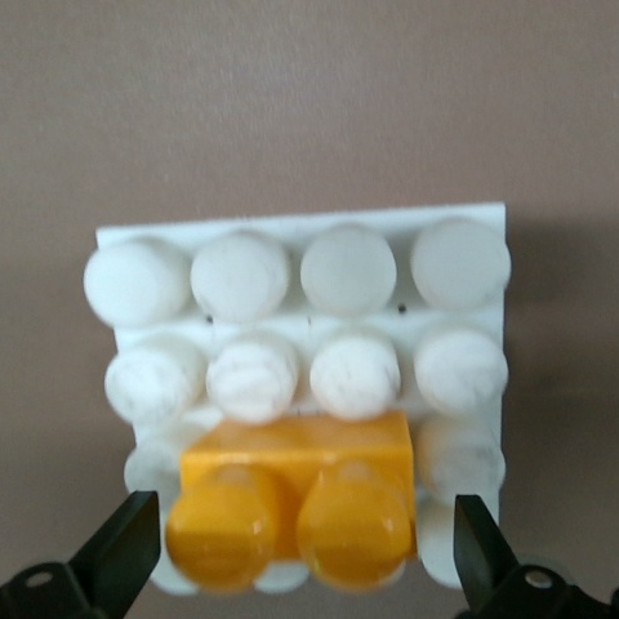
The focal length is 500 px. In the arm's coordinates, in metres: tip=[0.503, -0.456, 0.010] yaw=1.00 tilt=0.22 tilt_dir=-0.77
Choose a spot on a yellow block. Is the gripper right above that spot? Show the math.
Yellow block: at (315, 490)
Spot straight below the gripper: (309, 504)
Offset right in the picture: about 0.006 m
Offset up in the picture: about 0.028 m
Picture right, in the arm's axes = (cos(yaw), sin(yaw)) = (cos(1.00), sin(1.00)) = (0.540, 0.841)
Picture up, in the arm's axes = (-sin(yaw), cos(yaw)) = (-0.841, 0.540)
Move = offset right * picture right + offset up * picture up = 0.006 * (0.540, 0.841) + 0.028 * (-0.841, 0.540) = (-0.020, 0.020) m
New position = tip + move = (0.503, -0.456) + (-0.020, 0.020) = (0.483, -0.436) m
Distance to move = sqrt((-0.020)^2 + 0.020^2) = 0.028 m
Lined up (within 0.02 m)? 0.028 >= 0.02, so no
